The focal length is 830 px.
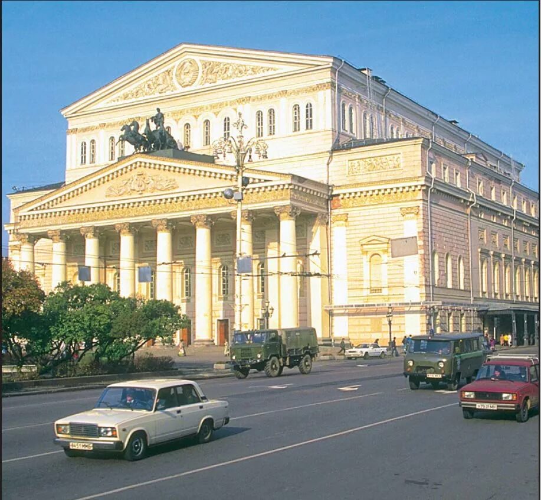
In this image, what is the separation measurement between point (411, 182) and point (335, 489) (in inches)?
2064

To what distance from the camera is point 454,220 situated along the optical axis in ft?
220

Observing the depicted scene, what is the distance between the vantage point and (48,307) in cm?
3650

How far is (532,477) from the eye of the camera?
12.3 meters

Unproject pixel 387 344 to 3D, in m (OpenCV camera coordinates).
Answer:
(8.85, 7.13, 62.53)

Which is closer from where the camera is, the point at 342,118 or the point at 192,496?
the point at 192,496

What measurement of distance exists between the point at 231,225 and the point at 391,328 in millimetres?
17338

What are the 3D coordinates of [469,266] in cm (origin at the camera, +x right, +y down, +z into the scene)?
(1675, 137, 6956)

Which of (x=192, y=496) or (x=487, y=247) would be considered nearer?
(x=192, y=496)

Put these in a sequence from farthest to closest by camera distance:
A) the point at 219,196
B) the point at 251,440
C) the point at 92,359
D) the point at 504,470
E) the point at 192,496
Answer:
1. the point at 219,196
2. the point at 92,359
3. the point at 251,440
4. the point at 504,470
5. the point at 192,496

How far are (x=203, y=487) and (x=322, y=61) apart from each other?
60060 mm

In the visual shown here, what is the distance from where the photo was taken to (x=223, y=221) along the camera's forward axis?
7031 cm

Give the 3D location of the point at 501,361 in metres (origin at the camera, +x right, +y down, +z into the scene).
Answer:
(5.59, 2.69, 19.97)

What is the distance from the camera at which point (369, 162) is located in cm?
6444

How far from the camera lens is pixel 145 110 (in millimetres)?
79062

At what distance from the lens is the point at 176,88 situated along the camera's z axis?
3034 inches

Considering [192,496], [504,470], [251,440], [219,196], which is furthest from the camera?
[219,196]

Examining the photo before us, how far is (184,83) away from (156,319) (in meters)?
42.2

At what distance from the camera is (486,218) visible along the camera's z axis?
73250 millimetres

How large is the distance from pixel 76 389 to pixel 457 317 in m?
39.7

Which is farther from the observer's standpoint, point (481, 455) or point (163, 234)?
point (163, 234)

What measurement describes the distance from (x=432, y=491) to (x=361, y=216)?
53947 mm

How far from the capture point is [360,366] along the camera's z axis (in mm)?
47125
